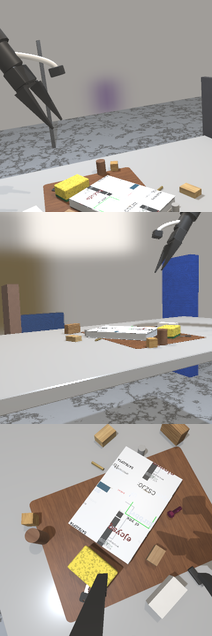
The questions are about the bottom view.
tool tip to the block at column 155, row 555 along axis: 0.197 meters
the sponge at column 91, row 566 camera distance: 0.314 meters
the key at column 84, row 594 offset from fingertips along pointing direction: 0.172 meters
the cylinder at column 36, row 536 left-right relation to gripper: Left
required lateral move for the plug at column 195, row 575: Right
